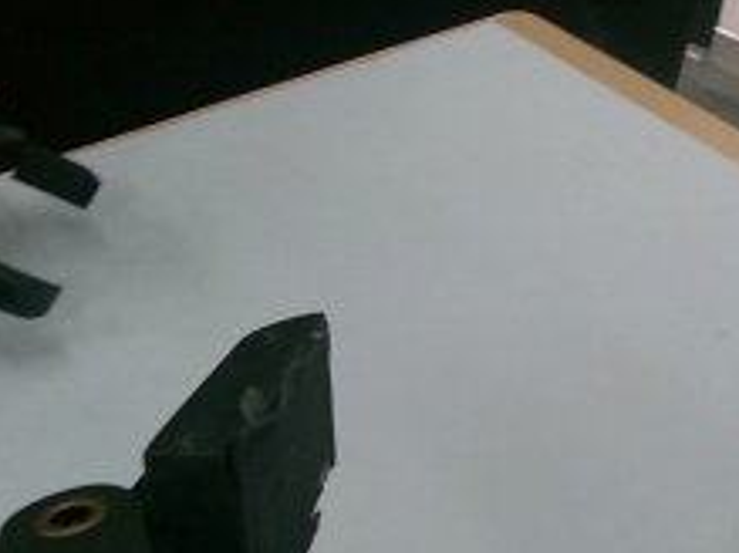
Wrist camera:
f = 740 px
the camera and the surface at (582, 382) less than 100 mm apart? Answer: No.
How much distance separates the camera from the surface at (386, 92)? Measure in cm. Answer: 55.0
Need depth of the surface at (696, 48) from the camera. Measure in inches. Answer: 72.1
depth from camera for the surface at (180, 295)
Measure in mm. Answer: 413
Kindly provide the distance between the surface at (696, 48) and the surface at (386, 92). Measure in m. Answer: 1.597
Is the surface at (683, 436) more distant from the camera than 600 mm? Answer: No.
